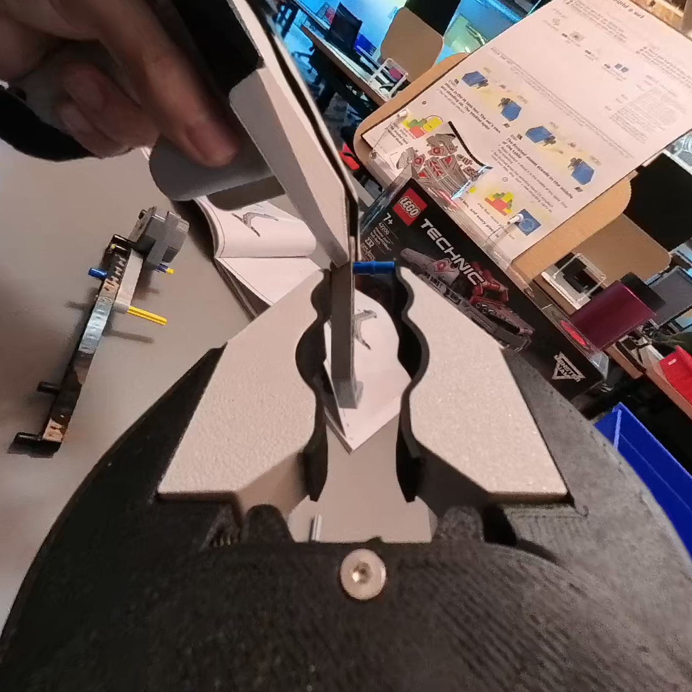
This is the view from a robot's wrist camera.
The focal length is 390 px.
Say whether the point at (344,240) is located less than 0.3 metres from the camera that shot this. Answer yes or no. yes
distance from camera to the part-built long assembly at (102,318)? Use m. 0.216
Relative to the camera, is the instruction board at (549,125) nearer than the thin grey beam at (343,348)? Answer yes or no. no
